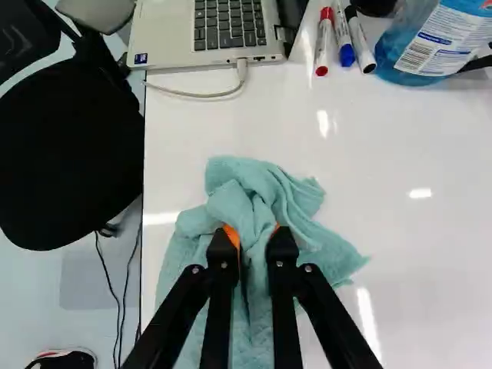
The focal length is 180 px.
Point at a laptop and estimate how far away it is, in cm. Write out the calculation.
Location: (177, 34)
Endpoints: (131, 34), (295, 34)
Apparent size = 295 - 131 = 164 px
Real size ≈ 23.4 cm
Distance from the camera = focal length · real size / apparent size = 180 · 23.4 / 164 = 25.7 cm
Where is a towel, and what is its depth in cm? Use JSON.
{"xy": [254, 195], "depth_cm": 15.6}
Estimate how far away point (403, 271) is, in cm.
19.2
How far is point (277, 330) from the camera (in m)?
0.089
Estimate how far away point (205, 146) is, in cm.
22.7
